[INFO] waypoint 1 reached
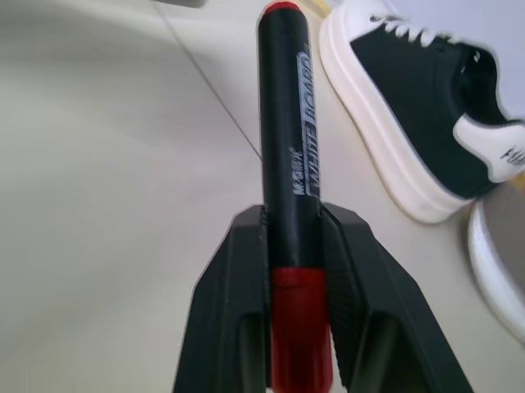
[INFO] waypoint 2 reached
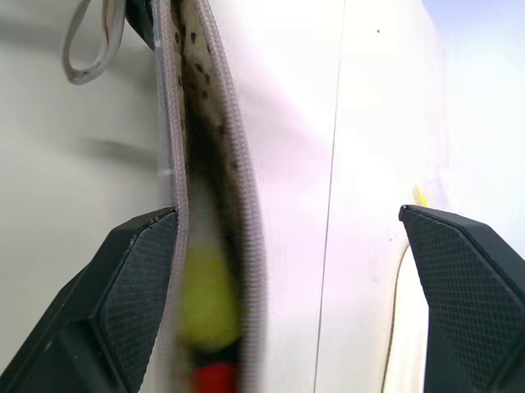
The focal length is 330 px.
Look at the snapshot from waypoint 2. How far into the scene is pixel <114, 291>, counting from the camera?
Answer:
2.4 inches.
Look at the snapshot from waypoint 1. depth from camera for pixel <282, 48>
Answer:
3.9 inches.
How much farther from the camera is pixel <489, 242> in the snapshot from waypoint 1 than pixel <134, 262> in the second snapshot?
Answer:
8.5 inches.
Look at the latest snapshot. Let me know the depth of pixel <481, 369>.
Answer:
2.6 inches.
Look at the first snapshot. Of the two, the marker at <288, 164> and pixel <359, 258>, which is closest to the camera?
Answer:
Pixel <359, 258>.
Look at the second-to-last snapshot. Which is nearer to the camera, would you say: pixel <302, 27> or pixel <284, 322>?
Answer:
Pixel <284, 322>.
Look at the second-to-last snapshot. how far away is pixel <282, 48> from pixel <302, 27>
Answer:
0.5 inches.
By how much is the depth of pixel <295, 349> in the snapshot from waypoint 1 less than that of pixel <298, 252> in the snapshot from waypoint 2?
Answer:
7.3 inches.
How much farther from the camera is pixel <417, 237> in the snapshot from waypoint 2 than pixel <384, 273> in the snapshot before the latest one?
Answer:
1.1 inches.
